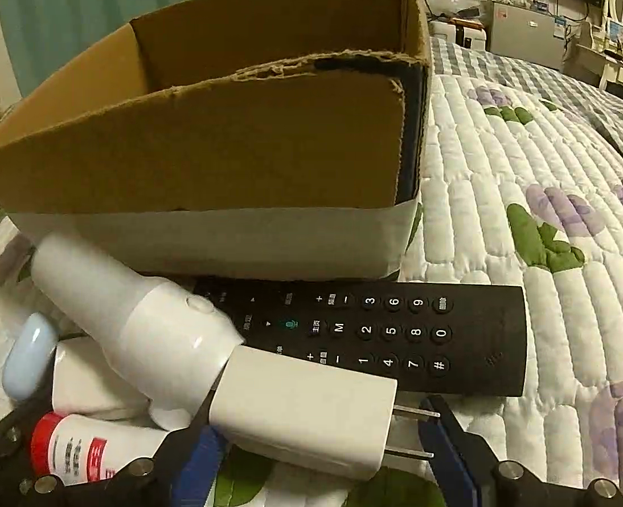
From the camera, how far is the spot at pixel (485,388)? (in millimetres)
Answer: It's roughly 101 millimetres from the lens.
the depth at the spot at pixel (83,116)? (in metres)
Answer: Its depth is about 0.090 metres.
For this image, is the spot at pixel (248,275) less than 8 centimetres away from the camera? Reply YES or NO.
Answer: NO
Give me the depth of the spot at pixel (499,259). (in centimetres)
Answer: 14.3 centimetres from the camera.
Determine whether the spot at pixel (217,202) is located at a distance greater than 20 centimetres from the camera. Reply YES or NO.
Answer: NO
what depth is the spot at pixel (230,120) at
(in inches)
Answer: I'd estimate 3.5 inches.
